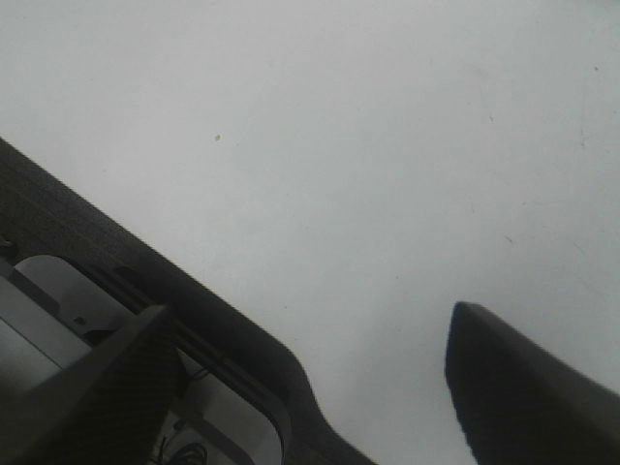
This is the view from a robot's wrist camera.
Relative to the camera, the spot at column 323, row 367 sits at a depth of 12.2 inches.
Relative to the camera, the spot at column 485, row 375 sits at a depth of 3.9 inches.
Relative to the camera, the spot at column 21, row 354 sits at a depth of 28.7 inches.
